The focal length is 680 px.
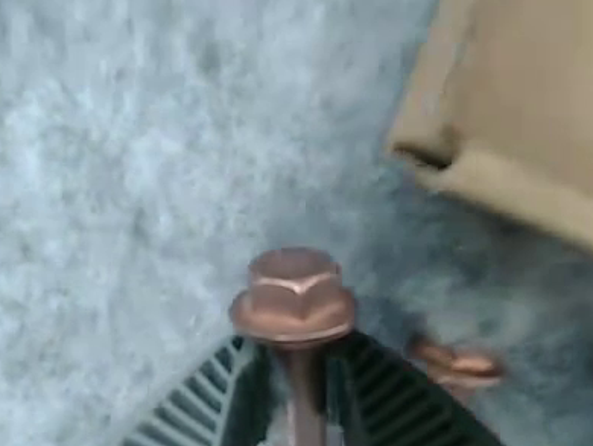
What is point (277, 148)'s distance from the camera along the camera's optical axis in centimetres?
13.7

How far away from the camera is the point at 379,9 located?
0.135 meters

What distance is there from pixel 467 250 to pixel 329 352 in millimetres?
42

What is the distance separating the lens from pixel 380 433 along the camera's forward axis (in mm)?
96

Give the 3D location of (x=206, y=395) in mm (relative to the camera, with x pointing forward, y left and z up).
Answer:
(105, 14, -26)

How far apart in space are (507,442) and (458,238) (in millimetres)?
47

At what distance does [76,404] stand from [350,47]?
0.295ft

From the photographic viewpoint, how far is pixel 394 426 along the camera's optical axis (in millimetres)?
97

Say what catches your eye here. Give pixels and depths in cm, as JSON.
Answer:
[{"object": "copper bolt", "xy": [295, 309], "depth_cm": 11.0}]

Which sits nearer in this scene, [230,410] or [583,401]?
[230,410]

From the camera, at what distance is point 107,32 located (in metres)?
0.134

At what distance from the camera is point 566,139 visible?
0.137 m

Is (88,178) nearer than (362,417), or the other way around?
(362,417)

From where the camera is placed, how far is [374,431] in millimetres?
97

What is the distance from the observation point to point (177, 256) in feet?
0.458

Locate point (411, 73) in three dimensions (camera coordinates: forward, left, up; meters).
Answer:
(0.136, -0.023, 0.029)

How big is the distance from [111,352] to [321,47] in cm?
7.4
